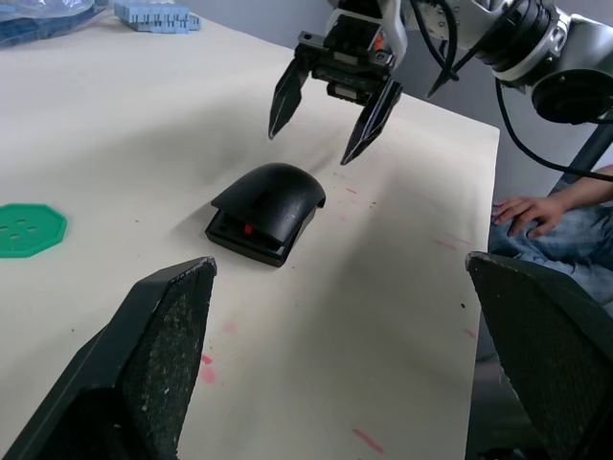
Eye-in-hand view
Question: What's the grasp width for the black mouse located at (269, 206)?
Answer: About 6.1 centimetres.

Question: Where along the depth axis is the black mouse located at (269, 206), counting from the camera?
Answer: About 25.8 centimetres.

